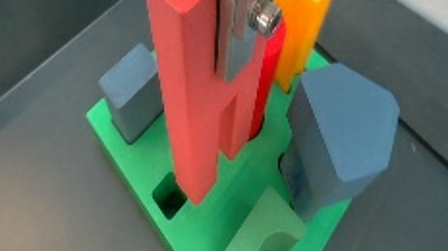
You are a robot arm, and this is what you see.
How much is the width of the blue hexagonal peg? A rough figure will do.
63 mm.
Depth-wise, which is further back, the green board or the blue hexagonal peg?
The green board.
